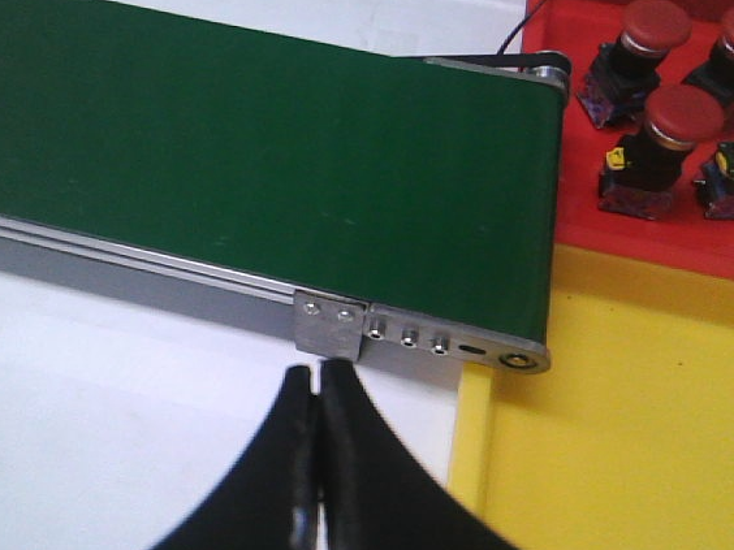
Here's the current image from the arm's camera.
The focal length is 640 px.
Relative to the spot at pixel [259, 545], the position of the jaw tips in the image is higher.
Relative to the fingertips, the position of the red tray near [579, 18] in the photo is higher.
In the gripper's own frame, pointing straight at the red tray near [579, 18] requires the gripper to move up.
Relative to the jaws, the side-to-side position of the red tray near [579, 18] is 18.9 cm to the right.
